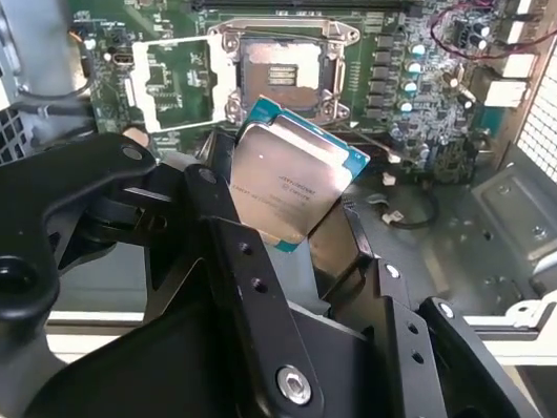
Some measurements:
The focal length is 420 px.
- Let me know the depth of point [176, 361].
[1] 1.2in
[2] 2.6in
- 2
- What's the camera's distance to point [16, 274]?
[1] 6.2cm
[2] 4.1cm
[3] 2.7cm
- 1
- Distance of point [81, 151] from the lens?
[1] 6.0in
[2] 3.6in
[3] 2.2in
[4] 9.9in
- 2
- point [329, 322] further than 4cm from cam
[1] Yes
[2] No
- 1
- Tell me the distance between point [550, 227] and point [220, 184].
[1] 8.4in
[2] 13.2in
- 1
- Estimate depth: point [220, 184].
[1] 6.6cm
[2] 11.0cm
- 2
